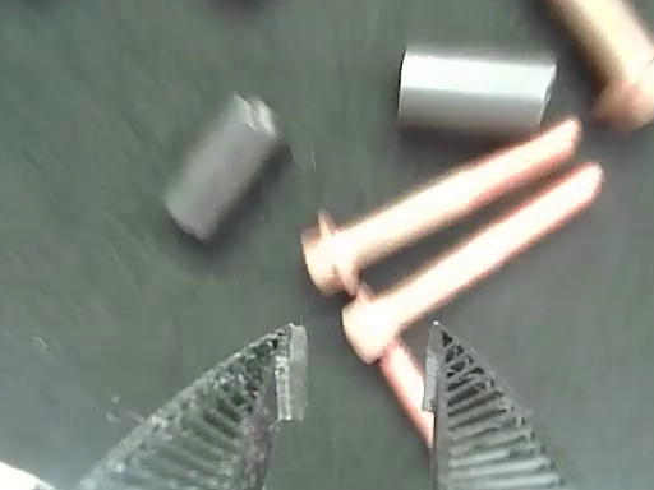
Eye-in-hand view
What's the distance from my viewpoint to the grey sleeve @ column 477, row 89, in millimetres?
146 millimetres.
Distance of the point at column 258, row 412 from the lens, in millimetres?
104 millimetres.
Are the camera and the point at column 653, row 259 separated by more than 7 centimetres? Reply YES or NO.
YES.
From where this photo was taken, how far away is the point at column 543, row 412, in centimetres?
17.5 centimetres.
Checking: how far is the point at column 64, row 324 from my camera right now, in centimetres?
19.8 centimetres.
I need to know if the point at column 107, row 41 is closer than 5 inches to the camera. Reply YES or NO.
NO.
